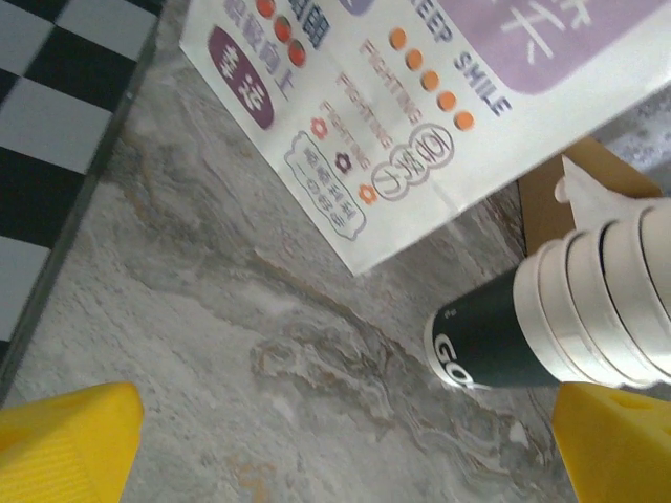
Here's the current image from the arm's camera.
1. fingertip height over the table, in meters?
0.152 m
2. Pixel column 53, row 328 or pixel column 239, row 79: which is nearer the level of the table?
pixel column 53, row 328
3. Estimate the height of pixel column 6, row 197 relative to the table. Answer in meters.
0.041 m
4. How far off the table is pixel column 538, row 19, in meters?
0.190 m
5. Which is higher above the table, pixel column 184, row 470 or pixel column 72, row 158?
pixel column 72, row 158
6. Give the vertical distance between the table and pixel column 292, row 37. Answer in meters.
0.092 m
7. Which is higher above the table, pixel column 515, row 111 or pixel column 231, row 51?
pixel column 515, row 111
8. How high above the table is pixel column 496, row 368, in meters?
0.061 m
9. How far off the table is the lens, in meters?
0.237 m
